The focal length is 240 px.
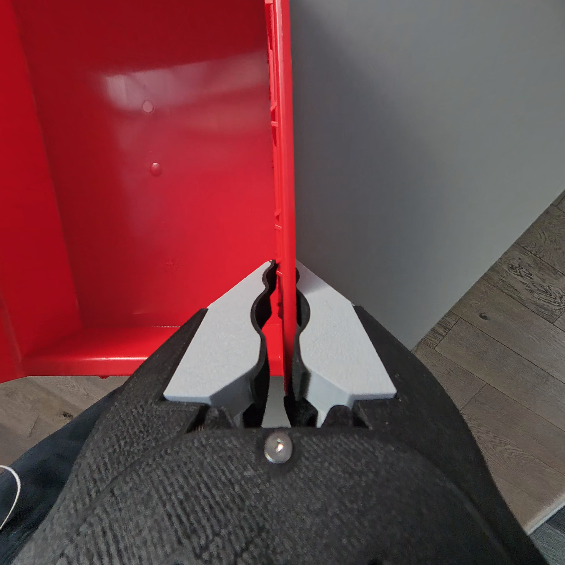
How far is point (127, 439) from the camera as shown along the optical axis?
55 mm

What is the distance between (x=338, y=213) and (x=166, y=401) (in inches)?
6.62

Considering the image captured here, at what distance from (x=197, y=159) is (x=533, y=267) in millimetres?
1229

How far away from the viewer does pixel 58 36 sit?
169 millimetres

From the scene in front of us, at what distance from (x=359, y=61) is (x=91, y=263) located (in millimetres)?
260

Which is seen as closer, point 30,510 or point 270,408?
point 270,408

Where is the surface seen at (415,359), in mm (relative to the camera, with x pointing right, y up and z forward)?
(42, -24, 74)

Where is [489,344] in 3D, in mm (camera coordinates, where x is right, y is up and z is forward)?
(837, -250, 958)

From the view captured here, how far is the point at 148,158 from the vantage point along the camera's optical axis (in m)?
0.18

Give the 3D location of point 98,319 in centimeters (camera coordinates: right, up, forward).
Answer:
(-16.4, -3.3, 21.2)

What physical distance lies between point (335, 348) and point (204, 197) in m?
0.16

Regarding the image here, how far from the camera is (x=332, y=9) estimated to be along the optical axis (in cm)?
16.0

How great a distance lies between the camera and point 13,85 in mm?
165

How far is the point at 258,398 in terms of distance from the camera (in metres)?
0.08

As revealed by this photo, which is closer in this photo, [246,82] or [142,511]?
[142,511]

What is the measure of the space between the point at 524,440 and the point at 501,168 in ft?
4.78

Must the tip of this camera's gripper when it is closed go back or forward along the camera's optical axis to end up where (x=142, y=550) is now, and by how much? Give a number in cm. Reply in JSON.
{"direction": "back", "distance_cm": 11.5}

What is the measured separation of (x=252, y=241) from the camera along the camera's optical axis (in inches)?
7.54

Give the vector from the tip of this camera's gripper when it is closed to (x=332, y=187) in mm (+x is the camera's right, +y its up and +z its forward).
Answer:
(40, 60, 30)

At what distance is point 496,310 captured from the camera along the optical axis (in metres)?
0.93

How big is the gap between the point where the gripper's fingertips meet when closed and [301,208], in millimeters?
60

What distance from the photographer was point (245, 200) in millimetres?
186

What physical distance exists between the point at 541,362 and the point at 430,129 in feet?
4.27

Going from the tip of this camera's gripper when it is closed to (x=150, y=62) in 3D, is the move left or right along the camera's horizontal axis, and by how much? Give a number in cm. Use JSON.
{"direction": "left", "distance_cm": 9.3}

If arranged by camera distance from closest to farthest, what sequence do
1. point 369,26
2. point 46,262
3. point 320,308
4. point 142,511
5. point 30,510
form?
point 142,511, point 320,308, point 369,26, point 46,262, point 30,510

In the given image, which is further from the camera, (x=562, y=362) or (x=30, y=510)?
(x=562, y=362)

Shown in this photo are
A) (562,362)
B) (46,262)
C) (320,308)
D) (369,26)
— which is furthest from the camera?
(562,362)
